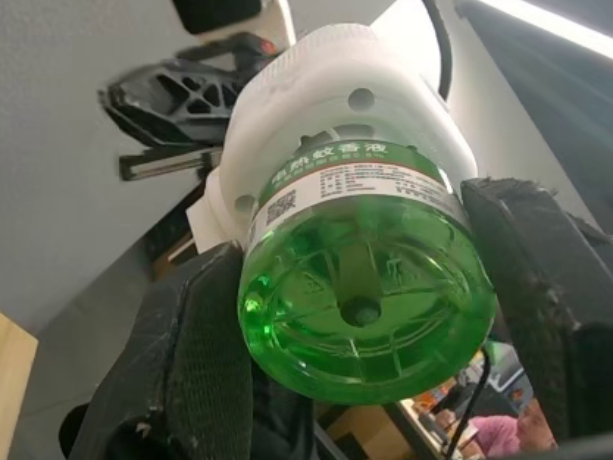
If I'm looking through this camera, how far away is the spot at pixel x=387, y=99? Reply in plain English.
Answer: 0.123 m, roughly.
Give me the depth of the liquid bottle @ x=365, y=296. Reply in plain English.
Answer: Looks like 0.099 m.
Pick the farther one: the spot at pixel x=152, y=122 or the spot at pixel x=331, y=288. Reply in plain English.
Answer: Looks like the spot at pixel x=152, y=122.
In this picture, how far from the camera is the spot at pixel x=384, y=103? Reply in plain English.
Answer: The spot at pixel x=384, y=103 sits about 0.123 m away.
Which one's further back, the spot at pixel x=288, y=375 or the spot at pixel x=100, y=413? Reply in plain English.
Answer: The farther one is the spot at pixel x=288, y=375.
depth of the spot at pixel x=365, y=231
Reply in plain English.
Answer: About 0.094 m from the camera.
